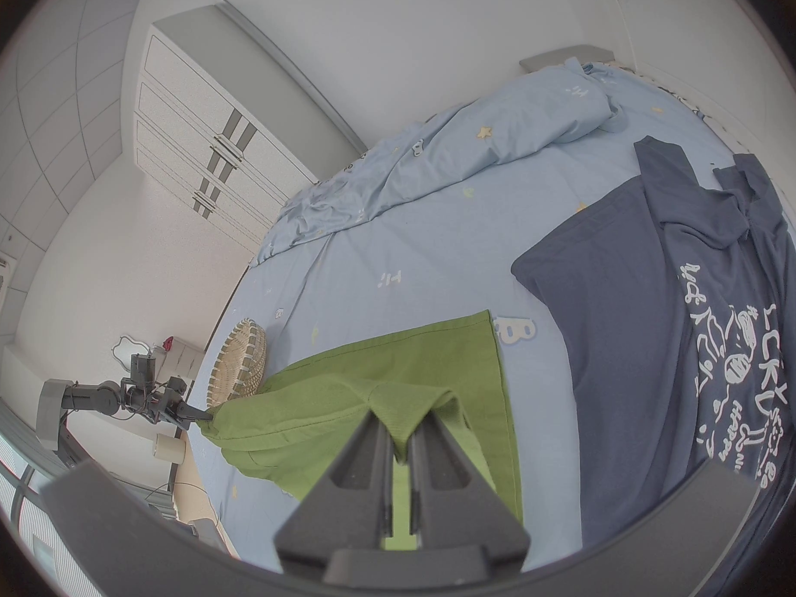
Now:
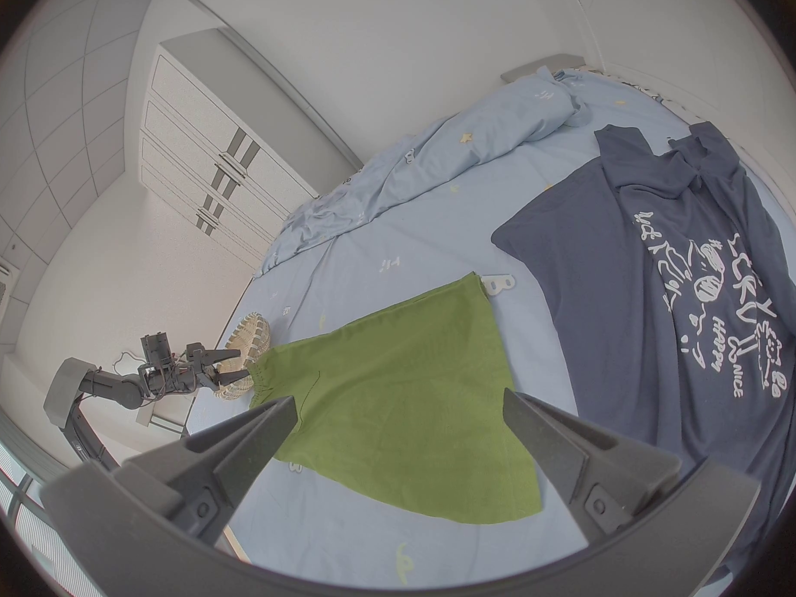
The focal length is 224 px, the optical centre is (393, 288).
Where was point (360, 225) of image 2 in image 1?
[359, 224]
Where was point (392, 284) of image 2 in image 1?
[392, 306]
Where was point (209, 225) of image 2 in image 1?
[206, 208]
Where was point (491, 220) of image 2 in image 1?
[511, 244]
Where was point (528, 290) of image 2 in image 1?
[549, 344]
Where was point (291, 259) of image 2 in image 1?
[286, 252]
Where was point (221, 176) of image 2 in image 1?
[217, 159]
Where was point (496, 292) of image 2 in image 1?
[512, 340]
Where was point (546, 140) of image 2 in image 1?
[577, 144]
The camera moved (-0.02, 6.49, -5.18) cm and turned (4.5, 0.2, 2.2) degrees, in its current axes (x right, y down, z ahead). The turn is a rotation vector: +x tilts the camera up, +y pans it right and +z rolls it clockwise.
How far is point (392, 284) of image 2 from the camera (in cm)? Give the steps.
Same point in image 1: (392, 306)
Lens distortion: small
Without the rotation = (392, 306) rotated by (-4.5, -0.2, -2.2) degrees = (392, 324)
Shift in y = 324 - 284 = 40 px
Pixels from centre = 324 - 288 = 36 px
Depth = (focal length · move down - pixels from centre · move ahead) / shift = (224 · 6.49 - 36 · (-5.18)) / 40 = (1453.76 - (-186.48)) / 40 = 1640.24 / 40 = 41.0 cm
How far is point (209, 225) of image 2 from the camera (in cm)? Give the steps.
Same point in image 1: (206, 208)
Lens distortion: too large to triangulate
Estimated depth ≈ 177.7 cm
